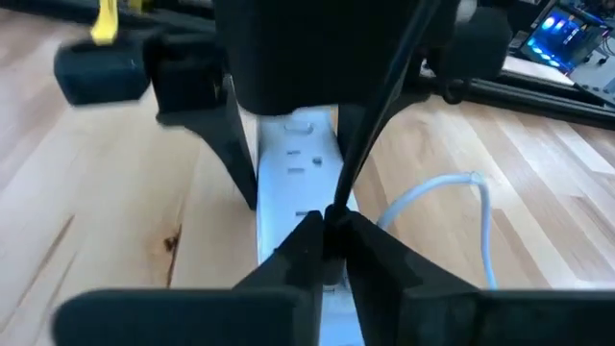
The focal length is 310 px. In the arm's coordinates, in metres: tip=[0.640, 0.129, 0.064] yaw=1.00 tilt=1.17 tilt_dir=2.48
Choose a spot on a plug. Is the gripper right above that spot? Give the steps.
Plug: at (331, 213)
Spot straight below the gripper: (297, 303)
Error right in the picture ≈ -0.002 m
Error up in the picture ≈ 0.000 m
Picture right, in the arm's axes = (cos(yaw), sin(yaw)) = (cos(1.00), sin(1.00)) = (0.540, 0.841)
Picture up, in the arm's axes = (-sin(yaw), cos(yaw)) = (-0.841, 0.540)
Move = error right × picture right + error up × picture up = -0.002 × (0.540, 0.841) + 0.000 × (-0.841, 0.540) = (-0.001, -0.002) m
Target = tip + move = (0.640, 0.129) + (-0.001, -0.002) = (0.639, 0.127) m
Length of the move = √((-0.001)² + (-0.002)²) = 0.002 m
Lined up (within 0.02 m)? 0.002 < 0.02, so yes
